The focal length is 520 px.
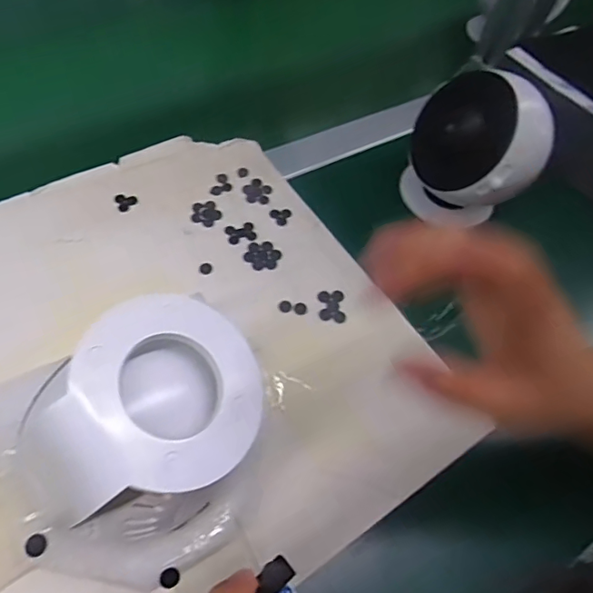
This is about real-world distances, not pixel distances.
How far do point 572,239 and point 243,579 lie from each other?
1.563 feet

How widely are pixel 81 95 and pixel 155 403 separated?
1034mm

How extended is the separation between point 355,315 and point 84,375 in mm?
235

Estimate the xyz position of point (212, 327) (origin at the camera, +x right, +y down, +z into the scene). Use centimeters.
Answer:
(-4.1, 1.4, 25.0)

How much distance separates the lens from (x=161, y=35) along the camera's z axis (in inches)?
50.09

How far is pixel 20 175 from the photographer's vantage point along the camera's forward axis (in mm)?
1059

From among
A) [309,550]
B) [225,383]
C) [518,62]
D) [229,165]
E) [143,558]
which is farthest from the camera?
[518,62]

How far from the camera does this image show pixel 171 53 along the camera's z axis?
4.293 ft

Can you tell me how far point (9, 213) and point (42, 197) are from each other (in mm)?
29

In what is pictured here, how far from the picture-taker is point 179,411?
23.6cm

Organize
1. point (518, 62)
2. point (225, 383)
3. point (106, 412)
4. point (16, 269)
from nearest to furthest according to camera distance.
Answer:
point (106, 412), point (225, 383), point (16, 269), point (518, 62)

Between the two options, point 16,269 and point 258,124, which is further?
point 258,124

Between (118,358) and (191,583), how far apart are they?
0.13m

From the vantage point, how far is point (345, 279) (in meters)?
0.42

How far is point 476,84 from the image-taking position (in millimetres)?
407

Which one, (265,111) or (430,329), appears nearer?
(430,329)

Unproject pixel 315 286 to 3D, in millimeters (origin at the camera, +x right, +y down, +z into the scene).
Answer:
(15, -8, 410)

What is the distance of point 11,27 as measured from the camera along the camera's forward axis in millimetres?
945

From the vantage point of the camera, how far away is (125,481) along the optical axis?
20.5 centimetres

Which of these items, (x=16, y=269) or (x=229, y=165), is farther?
(x=229, y=165)

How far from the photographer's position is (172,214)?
43.3 centimetres

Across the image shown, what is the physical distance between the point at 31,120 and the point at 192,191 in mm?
792

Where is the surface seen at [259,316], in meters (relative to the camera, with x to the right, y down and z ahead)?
(-0.028, 0.014, 0.391)
